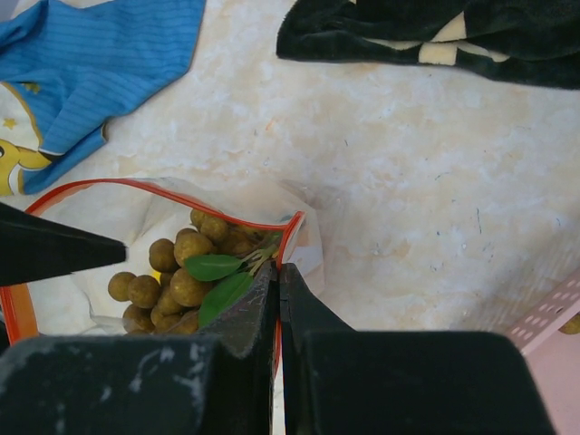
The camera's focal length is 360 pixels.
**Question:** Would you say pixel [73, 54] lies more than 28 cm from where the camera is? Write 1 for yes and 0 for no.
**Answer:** 1

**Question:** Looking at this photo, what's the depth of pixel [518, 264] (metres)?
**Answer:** approx. 0.323 m

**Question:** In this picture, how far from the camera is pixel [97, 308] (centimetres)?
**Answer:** approx. 43.6 cm

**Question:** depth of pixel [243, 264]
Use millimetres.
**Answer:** approx. 223 mm

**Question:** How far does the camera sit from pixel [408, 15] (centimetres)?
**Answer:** approx. 32.4 cm

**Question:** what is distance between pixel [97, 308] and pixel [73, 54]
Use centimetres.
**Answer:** approx. 35.0 cm

